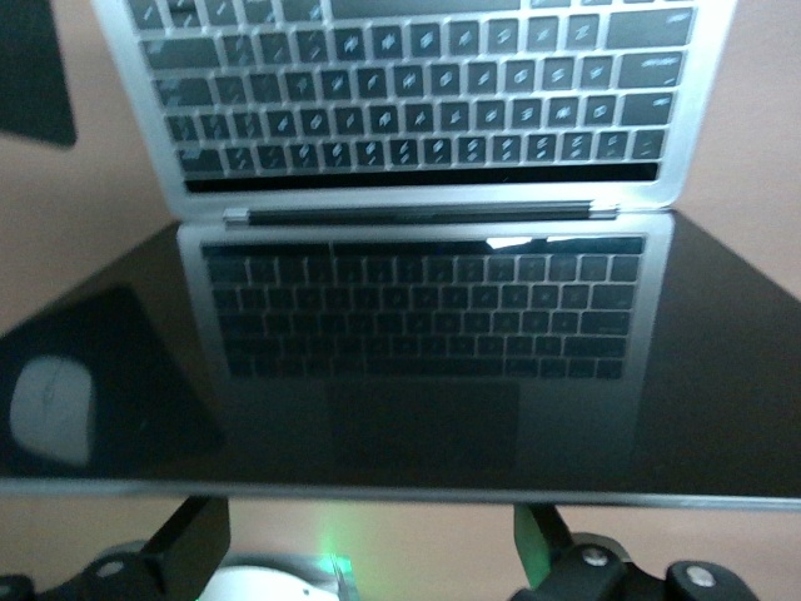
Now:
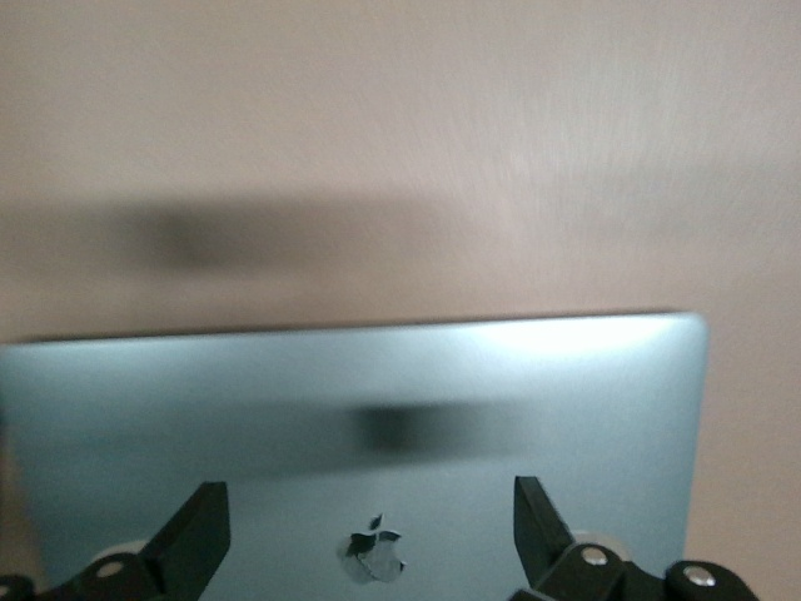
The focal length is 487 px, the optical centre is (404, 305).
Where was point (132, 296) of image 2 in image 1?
out of view
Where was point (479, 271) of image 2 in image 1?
out of view
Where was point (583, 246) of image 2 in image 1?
out of view
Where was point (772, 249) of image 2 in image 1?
out of view
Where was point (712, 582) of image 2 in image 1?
on the gripper
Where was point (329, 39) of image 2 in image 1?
out of view
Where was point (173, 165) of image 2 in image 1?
out of view
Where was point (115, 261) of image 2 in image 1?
out of view
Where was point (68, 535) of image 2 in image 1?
out of view
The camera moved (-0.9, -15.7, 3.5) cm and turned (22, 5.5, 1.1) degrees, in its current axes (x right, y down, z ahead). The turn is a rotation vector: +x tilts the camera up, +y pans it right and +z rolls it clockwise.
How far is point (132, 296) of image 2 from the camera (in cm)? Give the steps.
In image 1: out of view, so can't triangulate
Estimated depth ~ 20.6 cm
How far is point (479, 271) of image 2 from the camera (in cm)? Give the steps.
In image 1: out of view, so can't triangulate
Estimated depth ~ 20.9 cm
